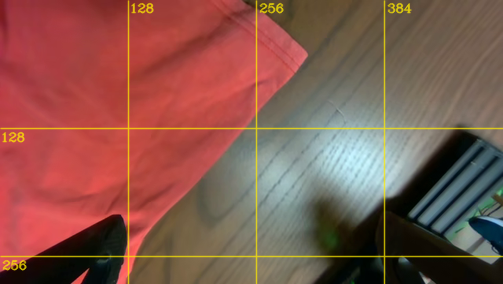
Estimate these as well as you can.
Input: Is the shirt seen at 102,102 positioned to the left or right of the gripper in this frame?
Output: Left.
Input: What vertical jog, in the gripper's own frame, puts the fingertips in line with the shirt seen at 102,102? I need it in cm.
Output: 0.4 cm up.
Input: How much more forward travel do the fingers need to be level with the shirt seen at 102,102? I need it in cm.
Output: ~16.1 cm.
